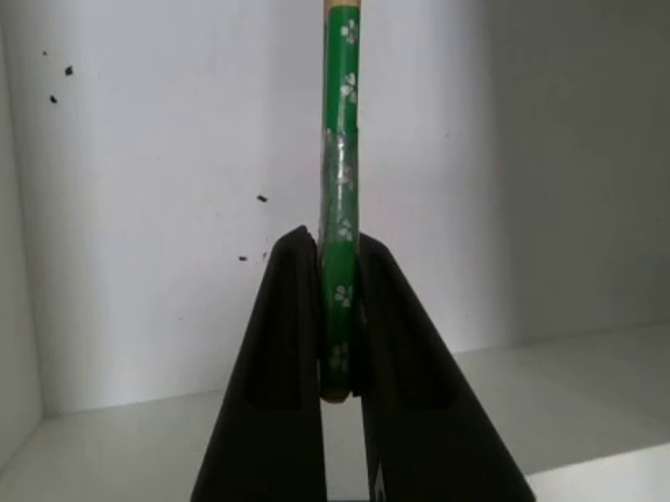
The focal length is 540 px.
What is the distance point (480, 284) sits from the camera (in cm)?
26.3

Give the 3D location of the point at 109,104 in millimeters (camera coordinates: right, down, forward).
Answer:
(-99, -64, 227)

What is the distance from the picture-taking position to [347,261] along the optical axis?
0.110 meters

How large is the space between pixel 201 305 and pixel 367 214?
0.086 metres

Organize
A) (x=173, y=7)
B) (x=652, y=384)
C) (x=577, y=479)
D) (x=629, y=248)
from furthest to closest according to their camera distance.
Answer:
(x=629, y=248)
(x=173, y=7)
(x=652, y=384)
(x=577, y=479)

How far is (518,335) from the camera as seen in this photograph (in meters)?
0.267

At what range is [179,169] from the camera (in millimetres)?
232

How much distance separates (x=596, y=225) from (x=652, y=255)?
35mm

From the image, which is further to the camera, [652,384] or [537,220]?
[537,220]

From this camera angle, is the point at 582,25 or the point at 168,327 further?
the point at 582,25

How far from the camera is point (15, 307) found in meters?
0.200

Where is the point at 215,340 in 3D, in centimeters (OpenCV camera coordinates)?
(-5.3, 4.0, 23.1)

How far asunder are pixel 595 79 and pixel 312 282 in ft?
0.779

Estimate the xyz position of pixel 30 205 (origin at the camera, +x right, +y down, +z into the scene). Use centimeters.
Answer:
(-13.2, -1.9, 22.1)

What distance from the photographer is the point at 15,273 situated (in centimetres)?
20.5

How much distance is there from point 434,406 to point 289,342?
26 millimetres

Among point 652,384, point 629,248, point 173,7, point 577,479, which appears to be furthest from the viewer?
point 629,248

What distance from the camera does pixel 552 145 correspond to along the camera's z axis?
0.905 ft

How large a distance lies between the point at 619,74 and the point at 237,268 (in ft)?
0.716

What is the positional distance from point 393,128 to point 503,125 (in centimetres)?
5.7

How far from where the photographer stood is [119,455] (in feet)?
0.574

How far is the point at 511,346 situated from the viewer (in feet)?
0.865
